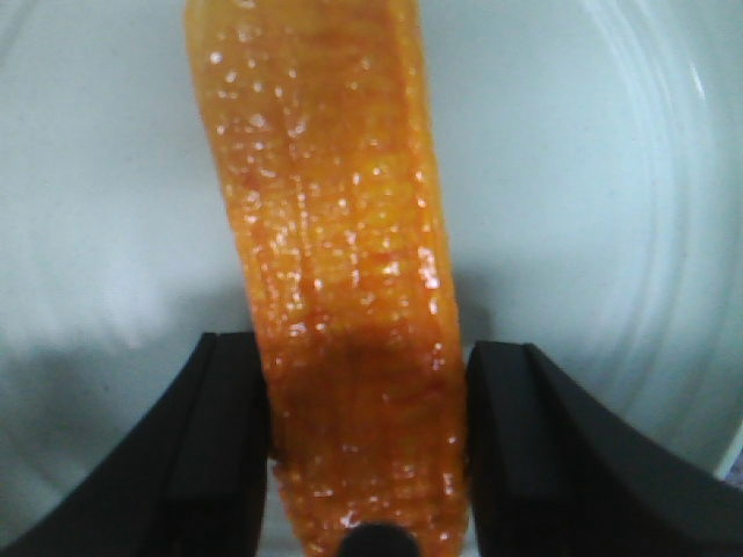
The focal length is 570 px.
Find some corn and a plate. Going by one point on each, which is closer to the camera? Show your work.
Corn: at (326, 209), depth ≈ 9.4 cm
Plate: at (581, 174), depth ≈ 14.0 cm
Comparison: 9.4 < 14.0
Closer to the camera: corn
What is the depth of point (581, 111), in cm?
14.0
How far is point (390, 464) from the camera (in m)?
0.102
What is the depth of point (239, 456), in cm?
8.2
